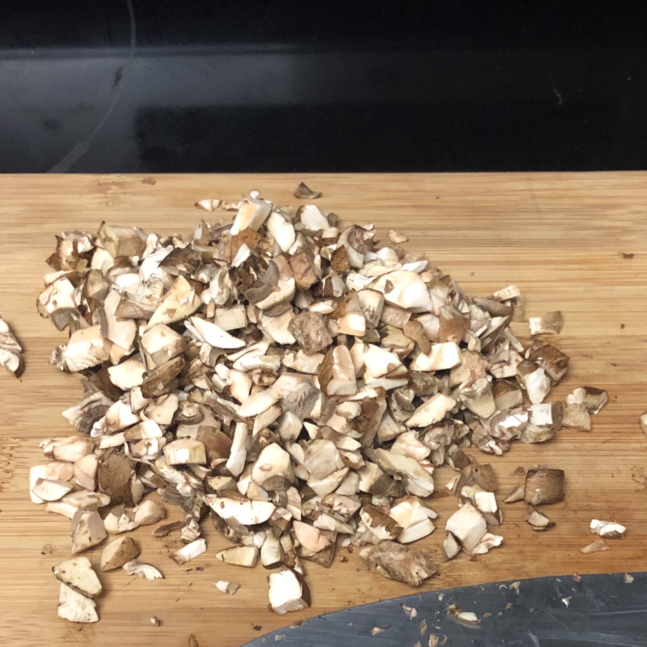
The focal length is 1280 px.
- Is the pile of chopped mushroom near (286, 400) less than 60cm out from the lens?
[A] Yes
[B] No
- [A]
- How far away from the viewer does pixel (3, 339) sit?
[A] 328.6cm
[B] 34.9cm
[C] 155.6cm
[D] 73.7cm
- [B]
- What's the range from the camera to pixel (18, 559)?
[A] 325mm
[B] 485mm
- [A]
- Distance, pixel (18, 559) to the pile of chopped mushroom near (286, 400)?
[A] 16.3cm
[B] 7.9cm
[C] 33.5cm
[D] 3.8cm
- [B]
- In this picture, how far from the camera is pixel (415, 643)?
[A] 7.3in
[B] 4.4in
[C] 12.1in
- [C]
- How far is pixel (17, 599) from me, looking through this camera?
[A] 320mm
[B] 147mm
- [A]
